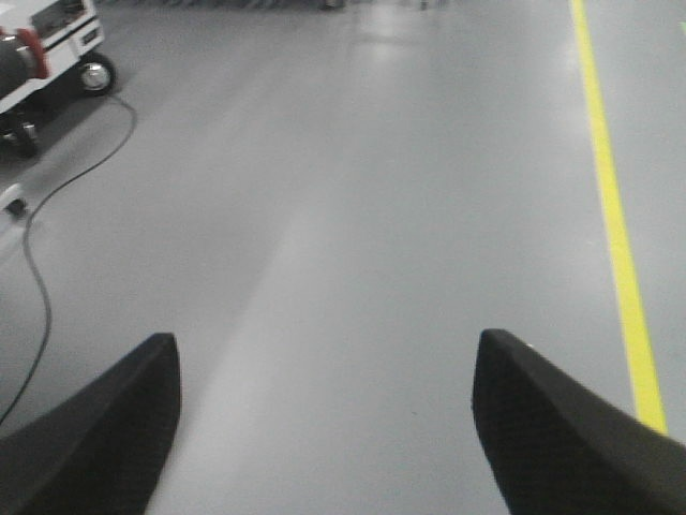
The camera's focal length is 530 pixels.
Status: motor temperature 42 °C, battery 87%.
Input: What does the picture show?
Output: A smooth grey floor with a yellow line on the right, a cable and part of a wheeled machine on the left, and two dark gripper fingers at the bottom.
Input: quick q: the spot at (40, 56) farther from cam than point (449, 323)? Yes or no?
Output: no
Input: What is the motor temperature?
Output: 42 °C
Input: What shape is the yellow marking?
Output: A long, straight stripe
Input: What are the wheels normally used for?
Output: Rolling along the floor
Input: Given point (147, 342) and point (486, 64), return the one closer to the camera.
Output: point (147, 342)
